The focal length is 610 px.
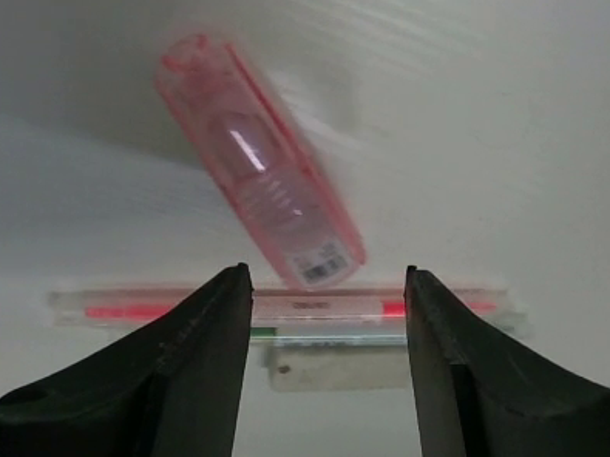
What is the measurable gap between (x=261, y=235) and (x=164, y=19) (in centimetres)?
6.2

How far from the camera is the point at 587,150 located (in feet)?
0.594

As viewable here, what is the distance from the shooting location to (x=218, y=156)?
0.514 feet

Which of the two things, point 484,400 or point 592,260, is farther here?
point 592,260

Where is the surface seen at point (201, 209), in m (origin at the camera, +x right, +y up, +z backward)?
(-0.029, 0.006, -0.174)

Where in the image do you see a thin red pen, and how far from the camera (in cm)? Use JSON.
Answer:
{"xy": [288, 301], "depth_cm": 20.1}

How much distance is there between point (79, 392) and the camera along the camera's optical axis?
7.7 centimetres

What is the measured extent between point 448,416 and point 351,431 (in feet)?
0.595

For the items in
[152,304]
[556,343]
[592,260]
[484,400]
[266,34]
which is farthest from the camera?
[556,343]

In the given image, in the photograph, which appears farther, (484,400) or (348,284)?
(348,284)

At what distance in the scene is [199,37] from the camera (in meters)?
0.141

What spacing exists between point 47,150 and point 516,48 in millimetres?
123

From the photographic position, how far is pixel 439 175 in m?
0.178

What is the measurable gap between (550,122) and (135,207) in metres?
0.121

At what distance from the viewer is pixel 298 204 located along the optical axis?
0.168 metres

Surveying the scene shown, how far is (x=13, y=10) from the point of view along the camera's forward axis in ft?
0.433

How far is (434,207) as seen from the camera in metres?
0.187

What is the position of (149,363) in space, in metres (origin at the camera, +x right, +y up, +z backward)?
(-0.022, -0.019, -0.089)
